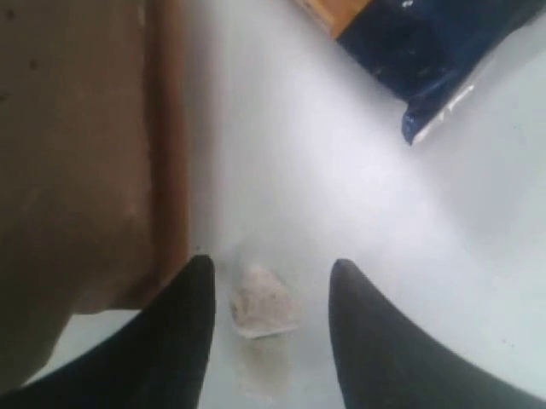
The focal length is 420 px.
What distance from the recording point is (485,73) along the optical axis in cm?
12.8

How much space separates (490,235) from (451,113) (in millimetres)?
41

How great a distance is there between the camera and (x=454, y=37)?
10.4 cm

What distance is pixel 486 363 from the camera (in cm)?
14.0

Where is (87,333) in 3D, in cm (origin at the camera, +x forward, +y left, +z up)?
(13.4, 5.8, -4.7)

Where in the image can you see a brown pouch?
(78, 153)

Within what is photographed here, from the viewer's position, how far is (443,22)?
0.340 feet

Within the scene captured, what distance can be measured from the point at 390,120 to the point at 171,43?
0.069 metres

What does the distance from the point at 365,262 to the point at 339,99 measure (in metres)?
0.052

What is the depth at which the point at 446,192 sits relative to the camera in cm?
13.3

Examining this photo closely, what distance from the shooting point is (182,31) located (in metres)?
0.125

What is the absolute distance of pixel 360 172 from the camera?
13.1 cm

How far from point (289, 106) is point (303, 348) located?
7.8cm

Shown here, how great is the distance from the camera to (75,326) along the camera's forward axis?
134 mm

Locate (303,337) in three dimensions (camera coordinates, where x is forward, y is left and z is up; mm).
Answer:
(137, -10, -49)
